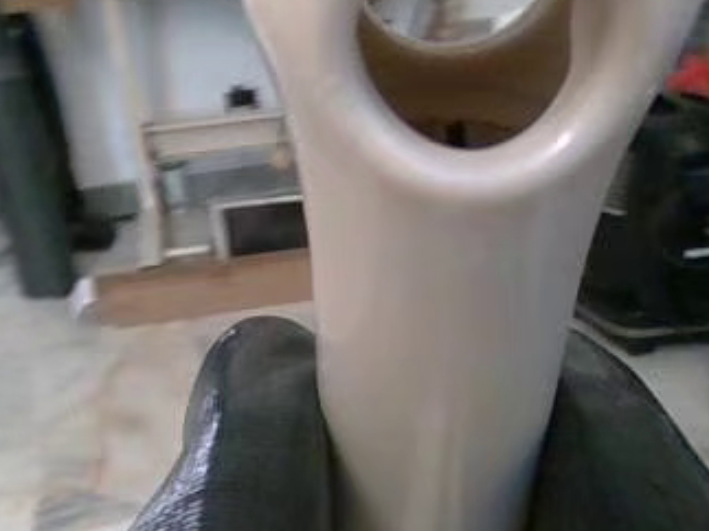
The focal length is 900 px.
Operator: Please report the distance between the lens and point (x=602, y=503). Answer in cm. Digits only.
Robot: 6.8
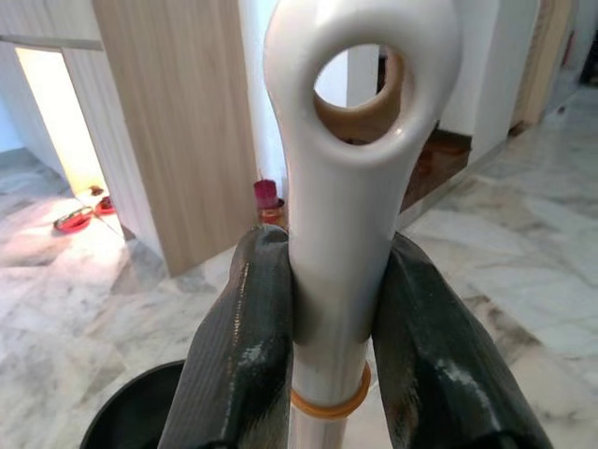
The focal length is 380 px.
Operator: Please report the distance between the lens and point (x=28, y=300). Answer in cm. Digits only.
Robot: 126.8
